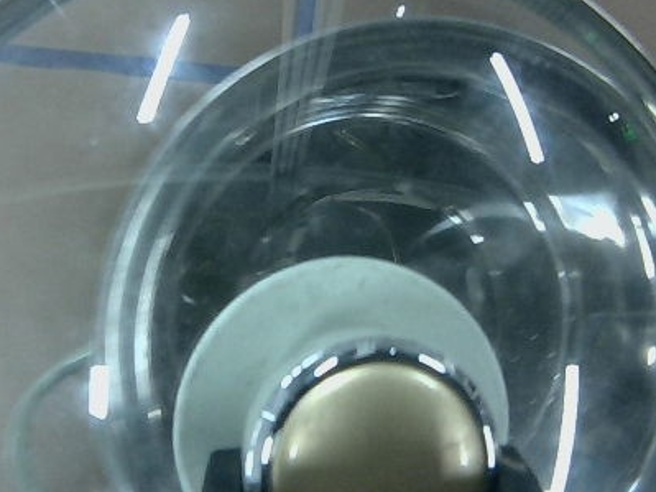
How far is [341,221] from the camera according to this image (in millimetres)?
222

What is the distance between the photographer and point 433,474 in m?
0.14

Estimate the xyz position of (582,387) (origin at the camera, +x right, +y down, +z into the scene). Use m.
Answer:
(0.074, 0.041, 0.225)

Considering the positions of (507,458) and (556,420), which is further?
(556,420)

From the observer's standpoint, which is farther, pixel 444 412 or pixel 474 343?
pixel 474 343

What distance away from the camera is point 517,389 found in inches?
8.99

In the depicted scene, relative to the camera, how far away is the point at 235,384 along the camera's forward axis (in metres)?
0.16

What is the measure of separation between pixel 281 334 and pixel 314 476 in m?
0.03

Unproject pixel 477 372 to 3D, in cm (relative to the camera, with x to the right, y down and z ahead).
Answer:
(3.2, 2.7, 16.6)

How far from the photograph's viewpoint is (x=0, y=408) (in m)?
0.37

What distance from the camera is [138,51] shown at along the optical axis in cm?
36.2

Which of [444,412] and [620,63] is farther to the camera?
[620,63]

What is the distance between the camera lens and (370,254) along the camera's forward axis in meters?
0.22

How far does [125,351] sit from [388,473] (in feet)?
0.33

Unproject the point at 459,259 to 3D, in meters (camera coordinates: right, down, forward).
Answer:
(0.039, 0.004, 0.225)

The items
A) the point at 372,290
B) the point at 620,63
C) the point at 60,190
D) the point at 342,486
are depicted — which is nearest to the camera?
the point at 342,486

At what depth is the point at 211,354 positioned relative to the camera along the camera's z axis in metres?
0.16

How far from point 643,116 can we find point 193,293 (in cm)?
13.3

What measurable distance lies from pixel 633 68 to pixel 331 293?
10.9 cm

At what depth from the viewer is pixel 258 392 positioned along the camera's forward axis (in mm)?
156

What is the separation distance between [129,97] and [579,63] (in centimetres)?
23.1

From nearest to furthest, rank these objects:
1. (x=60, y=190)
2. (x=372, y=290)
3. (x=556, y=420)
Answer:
(x=372, y=290) → (x=556, y=420) → (x=60, y=190)
